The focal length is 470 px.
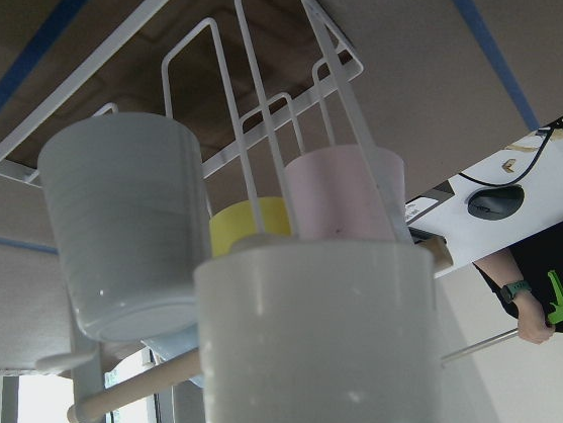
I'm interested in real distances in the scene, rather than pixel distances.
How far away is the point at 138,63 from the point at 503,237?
0.964 meters

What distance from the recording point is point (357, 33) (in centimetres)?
30.3

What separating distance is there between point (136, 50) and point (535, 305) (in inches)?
43.04

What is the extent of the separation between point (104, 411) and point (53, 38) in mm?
213

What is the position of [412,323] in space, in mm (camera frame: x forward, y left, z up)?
(117, -33, -28)

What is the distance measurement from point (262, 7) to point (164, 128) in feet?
0.350

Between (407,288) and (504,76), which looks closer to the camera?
(407,288)

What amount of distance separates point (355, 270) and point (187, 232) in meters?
0.100

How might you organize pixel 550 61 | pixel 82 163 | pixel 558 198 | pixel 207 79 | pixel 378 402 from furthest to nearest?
pixel 558 198 > pixel 550 61 > pixel 207 79 > pixel 82 163 > pixel 378 402

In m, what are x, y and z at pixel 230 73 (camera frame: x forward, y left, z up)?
(0.305, 0.033, 0.090)

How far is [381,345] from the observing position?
4.34 inches

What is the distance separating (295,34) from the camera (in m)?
0.289

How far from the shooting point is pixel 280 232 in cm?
29.1

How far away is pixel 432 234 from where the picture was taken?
35.91 inches

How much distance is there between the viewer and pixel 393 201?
200 mm

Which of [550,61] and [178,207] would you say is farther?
[550,61]

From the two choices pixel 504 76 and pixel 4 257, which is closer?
pixel 504 76

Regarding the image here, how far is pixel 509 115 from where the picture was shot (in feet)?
1.409

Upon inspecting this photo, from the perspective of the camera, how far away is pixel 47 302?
0.539 metres

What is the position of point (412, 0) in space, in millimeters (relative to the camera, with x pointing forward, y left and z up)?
(290, -82, 132)

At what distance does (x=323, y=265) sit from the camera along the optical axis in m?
0.110

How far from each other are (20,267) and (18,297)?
0.237 feet

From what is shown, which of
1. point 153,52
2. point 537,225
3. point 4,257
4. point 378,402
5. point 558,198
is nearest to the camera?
point 378,402
